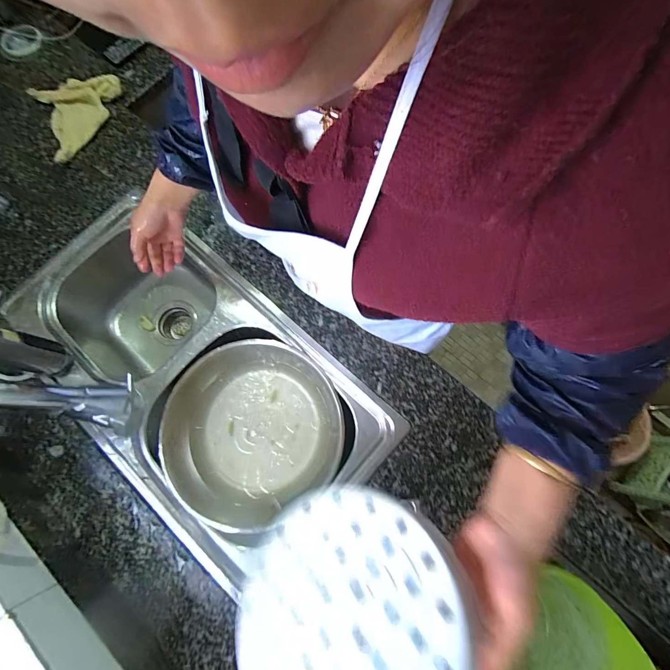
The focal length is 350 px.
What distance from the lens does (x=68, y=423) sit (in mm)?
585

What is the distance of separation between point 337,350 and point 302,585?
34.1cm

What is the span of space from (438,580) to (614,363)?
233mm

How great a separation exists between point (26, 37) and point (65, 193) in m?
0.41

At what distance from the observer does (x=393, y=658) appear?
10.77 inches

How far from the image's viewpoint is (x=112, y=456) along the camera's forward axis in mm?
565

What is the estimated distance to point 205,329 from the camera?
62.3 cm

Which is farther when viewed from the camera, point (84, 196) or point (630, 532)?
point (84, 196)

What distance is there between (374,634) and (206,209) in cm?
68.5

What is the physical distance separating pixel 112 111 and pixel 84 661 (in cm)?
92.1

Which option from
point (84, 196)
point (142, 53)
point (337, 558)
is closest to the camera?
point (337, 558)

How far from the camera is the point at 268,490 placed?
0.62 m

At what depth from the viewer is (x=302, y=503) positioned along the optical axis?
1.256 ft

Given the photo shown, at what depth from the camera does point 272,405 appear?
2.157 feet

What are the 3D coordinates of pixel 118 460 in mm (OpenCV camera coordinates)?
(-351, 204, 563)

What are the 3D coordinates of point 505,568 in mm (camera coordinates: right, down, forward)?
(143, 195, 290)

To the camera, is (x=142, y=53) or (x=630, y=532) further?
(x=142, y=53)

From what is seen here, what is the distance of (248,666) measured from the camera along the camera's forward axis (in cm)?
30.5

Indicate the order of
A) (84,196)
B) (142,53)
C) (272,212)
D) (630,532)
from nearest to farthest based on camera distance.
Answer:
(272,212)
(630,532)
(84,196)
(142,53)

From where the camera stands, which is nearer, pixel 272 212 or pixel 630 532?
pixel 272 212

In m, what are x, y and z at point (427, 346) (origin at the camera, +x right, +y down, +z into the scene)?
(0.151, 0.020, 0.567)

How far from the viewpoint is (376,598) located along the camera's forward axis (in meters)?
0.30
